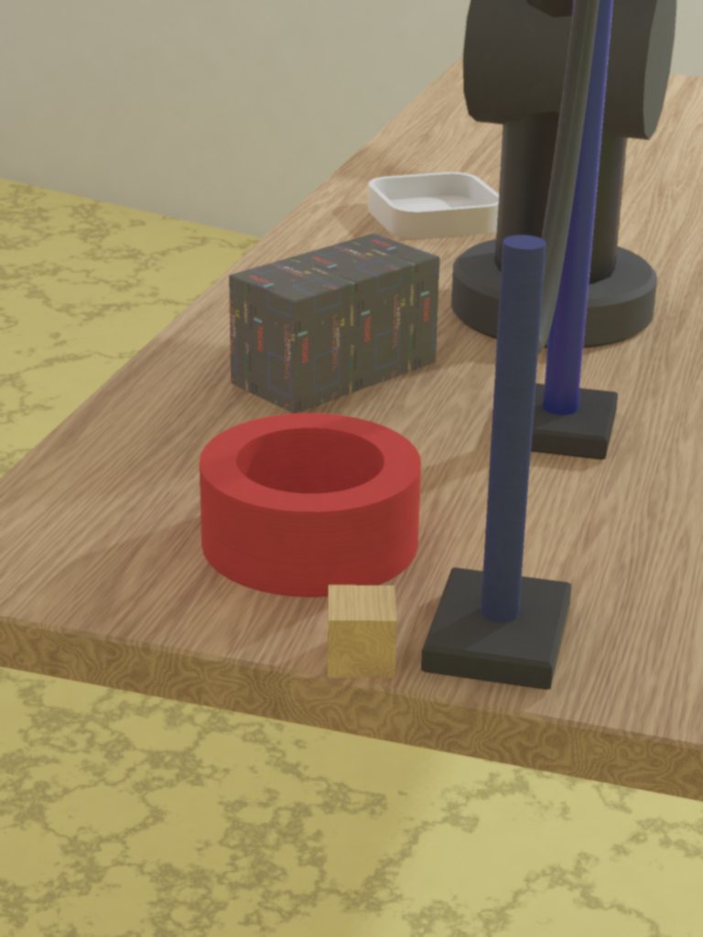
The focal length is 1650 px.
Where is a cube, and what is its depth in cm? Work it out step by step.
Position in the image: (362, 631)
Opposite edges: (361, 677), (362, 586)
Apparent span = sqrt((362 - 361)^2 + (677 - 586)^2) = 91 px
Physical span ≈ 4.2 cm
Depth = focal length * physical span / apparent span = 1650 * 4.2 / 91 = 76.2 cm
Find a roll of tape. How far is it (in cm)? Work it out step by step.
Position in the image: (309, 526)
Opposite edges: (200, 505), (419, 505)
Apparent span = 419 - 200 = 219 px
Physical span ≈ 11.0 cm
Depth = focal length * physical span / apparent span = 1650 * 11.0 / 219 = 82.9 cm
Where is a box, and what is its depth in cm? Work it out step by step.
Position in the image: (332, 320)
Opposite edges: (231, 353), (437, 293)
Apparent span = sqrt((437 - 231)^2 + (353 - 293)^2) = 215 px
Physical span ≈ 13.9 cm
Depth = focal length * physical span / apparent span = 1650 * 13.9 / 215 = 106.7 cm
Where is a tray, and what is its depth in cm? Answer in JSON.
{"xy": [432, 199], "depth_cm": 139.0}
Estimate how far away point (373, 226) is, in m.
1.332
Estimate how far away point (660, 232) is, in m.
1.330
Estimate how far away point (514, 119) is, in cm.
108.3
